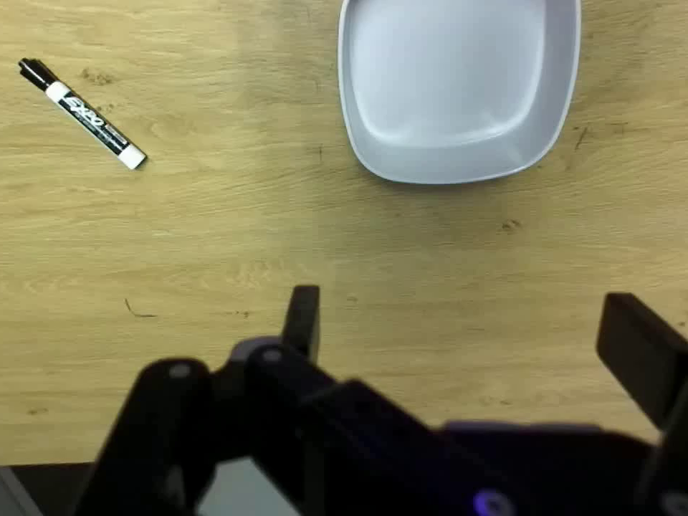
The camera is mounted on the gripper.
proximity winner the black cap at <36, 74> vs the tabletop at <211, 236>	the black cap
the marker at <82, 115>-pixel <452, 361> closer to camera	the marker at <82, 115>
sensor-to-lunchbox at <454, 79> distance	449 mm
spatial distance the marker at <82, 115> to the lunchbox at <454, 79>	329 mm
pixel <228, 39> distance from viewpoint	438 mm
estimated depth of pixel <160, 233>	543 mm
